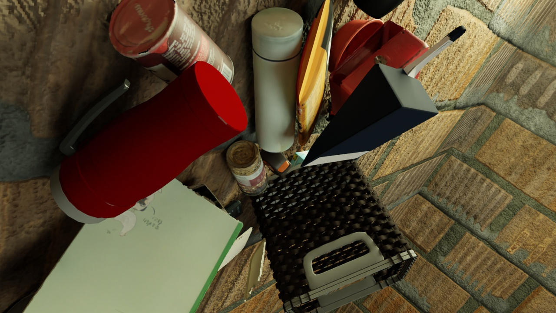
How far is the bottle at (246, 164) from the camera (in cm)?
68.2
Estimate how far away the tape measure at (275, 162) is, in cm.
73.3
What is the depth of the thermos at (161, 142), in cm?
39.4
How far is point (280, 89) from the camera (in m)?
0.549
